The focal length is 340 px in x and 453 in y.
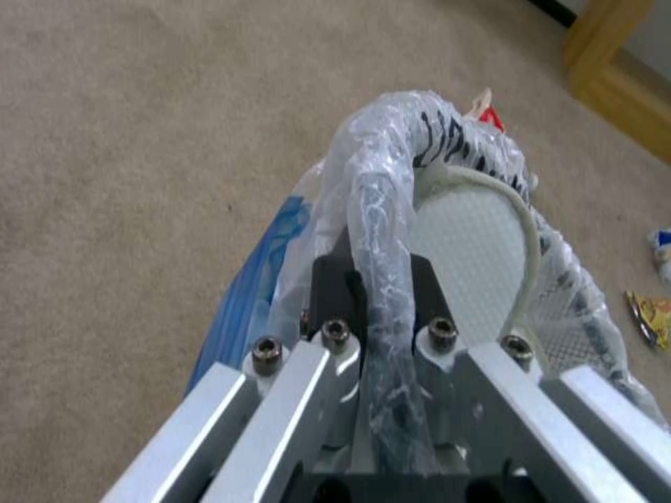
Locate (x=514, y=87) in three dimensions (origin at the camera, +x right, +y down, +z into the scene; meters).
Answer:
(0.552, -0.372, 1.014)

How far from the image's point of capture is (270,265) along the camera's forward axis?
15.1cm

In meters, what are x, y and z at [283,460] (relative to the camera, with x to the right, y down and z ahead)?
(-0.009, 0.030, 0.064)

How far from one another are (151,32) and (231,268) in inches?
15.14

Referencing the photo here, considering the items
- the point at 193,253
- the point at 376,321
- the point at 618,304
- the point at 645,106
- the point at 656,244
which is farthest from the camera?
the point at 645,106

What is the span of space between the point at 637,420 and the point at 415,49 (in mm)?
948

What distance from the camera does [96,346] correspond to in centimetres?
34.5

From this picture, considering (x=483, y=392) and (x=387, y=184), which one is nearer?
(x=483, y=392)

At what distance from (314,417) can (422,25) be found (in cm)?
108.2

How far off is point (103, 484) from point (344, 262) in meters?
0.322

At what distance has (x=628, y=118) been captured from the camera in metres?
1.116

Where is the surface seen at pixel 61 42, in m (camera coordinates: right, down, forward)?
(-0.414, -0.239, 0.510)

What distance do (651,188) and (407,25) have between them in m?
0.845

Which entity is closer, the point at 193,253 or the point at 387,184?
the point at 387,184

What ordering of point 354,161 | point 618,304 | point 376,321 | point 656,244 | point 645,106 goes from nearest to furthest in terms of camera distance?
point 376,321 → point 354,161 → point 618,304 → point 656,244 → point 645,106

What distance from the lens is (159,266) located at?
40.4 centimetres

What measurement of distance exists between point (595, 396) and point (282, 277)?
0.350 ft

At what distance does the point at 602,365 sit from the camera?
0.662ft

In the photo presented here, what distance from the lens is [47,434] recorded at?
302 millimetres

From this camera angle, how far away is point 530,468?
63 mm

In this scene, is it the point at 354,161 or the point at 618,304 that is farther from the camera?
the point at 618,304

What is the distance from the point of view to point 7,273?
349 millimetres

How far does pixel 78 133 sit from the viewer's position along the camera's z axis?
450 millimetres
